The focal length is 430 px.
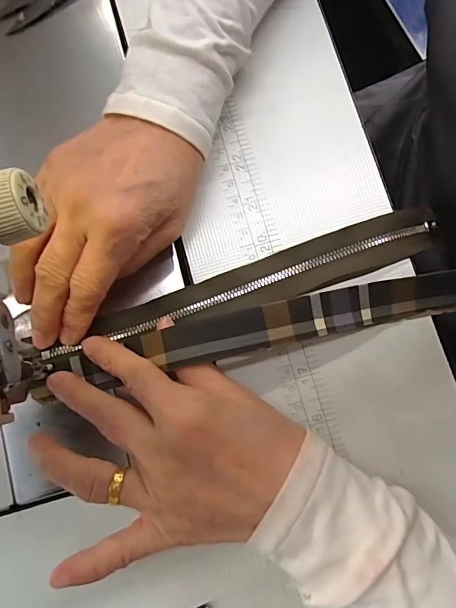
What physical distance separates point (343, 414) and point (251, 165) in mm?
148

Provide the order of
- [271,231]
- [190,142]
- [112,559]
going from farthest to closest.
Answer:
[271,231], [190,142], [112,559]

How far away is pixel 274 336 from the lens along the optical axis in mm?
216

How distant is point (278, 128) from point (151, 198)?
0.323 ft

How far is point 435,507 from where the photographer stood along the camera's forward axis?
0.709 ft

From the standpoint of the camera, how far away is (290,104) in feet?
0.824

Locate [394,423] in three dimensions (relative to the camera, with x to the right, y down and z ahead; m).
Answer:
(0.088, 0.062, 0.225)

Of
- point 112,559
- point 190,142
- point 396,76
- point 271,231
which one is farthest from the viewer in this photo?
point 396,76

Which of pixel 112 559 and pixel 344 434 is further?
pixel 344 434

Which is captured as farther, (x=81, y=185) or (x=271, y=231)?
(x=271, y=231)

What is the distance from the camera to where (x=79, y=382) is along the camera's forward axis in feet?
0.747

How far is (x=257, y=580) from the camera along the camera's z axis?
0.223 metres

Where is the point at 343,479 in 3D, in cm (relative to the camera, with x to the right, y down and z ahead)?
(5.0, 7.6, 18.8)

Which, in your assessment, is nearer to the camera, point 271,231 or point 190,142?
point 190,142

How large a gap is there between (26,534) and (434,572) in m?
0.197

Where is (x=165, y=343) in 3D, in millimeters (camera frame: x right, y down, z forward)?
(-32, 20, 220)

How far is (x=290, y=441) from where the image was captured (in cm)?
18.9

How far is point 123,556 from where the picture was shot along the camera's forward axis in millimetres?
185

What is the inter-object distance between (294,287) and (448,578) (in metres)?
0.143

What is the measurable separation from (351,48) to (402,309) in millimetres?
941

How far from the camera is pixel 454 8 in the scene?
0.194 meters

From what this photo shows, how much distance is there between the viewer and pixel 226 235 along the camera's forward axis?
242 millimetres

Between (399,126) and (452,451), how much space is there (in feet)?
1.002
